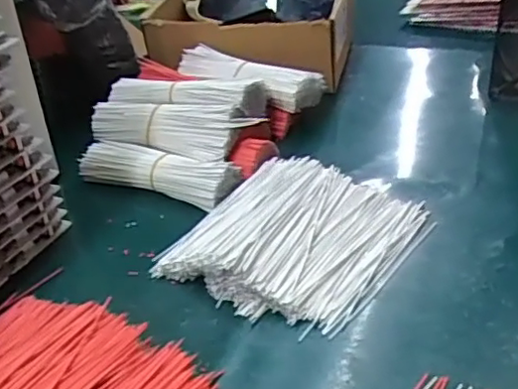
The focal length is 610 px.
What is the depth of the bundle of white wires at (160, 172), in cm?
53.4
